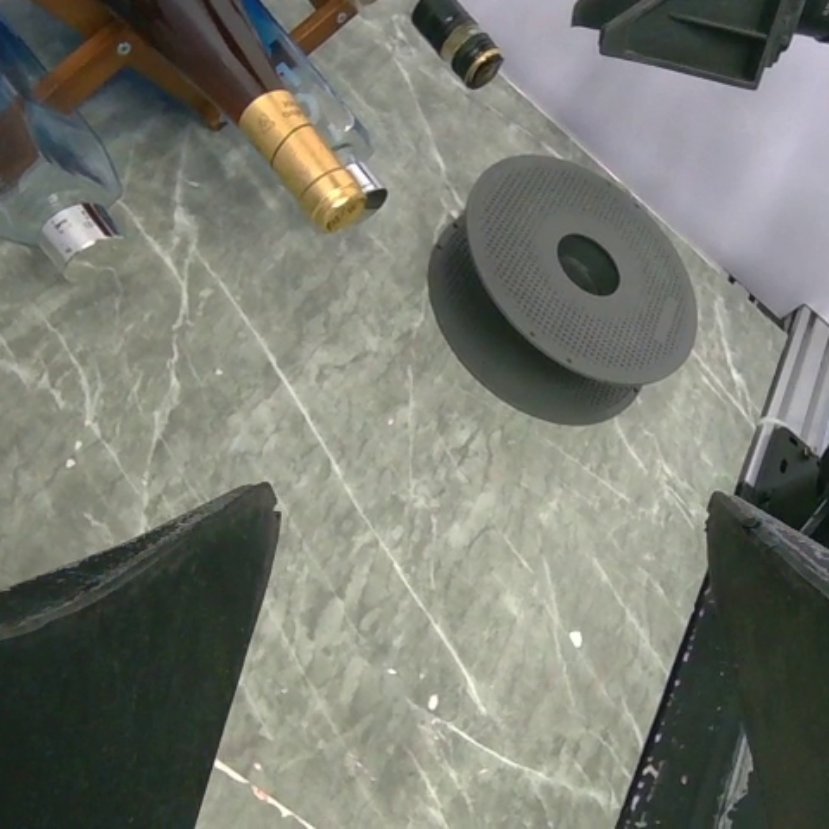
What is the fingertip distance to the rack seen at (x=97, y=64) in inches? 15.3 in
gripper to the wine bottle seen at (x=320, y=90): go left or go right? Left
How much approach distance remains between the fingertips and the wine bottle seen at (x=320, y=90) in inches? 13.2 in
